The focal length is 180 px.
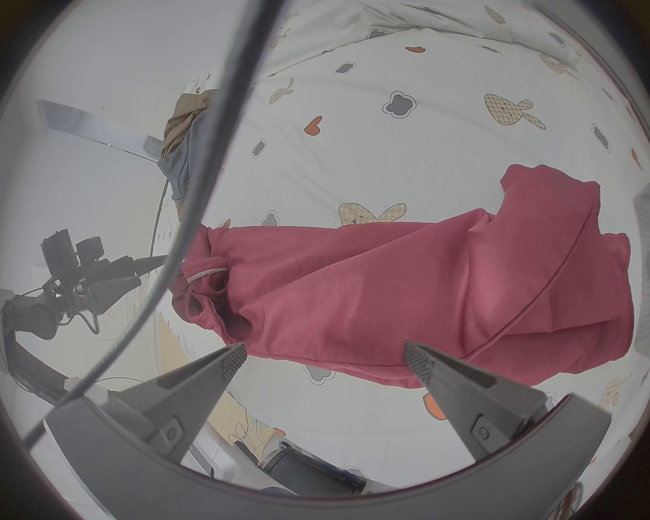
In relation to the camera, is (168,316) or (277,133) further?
(168,316)

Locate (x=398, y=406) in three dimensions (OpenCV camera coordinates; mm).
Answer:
(79, 158, 149)

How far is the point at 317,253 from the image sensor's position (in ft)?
0.57

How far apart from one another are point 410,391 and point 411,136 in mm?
287

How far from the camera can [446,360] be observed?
0.199 feet

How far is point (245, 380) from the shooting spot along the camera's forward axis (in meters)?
0.27

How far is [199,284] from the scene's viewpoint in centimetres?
19.2

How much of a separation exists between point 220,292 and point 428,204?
0.879ft

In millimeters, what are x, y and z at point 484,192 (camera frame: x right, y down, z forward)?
(160, -68, 133)

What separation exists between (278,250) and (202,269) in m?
0.10

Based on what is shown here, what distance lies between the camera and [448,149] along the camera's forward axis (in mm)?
152

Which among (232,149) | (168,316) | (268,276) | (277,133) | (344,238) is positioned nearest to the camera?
(344,238)

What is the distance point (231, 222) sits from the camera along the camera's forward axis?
1.095ft

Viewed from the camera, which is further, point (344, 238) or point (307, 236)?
point (307, 236)

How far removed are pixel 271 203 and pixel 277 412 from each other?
0.34 m

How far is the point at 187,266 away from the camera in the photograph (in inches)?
7.61

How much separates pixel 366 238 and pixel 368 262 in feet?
0.10

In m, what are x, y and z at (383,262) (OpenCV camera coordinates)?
(0.044, 0.002, 0.130)

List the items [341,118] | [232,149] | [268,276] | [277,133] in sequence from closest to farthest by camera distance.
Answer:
[268,276]
[341,118]
[277,133]
[232,149]

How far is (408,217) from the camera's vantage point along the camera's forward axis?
0.17 metres

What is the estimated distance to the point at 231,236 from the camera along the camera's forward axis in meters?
0.25

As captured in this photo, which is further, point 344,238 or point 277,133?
point 277,133

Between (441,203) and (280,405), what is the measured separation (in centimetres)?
34.9
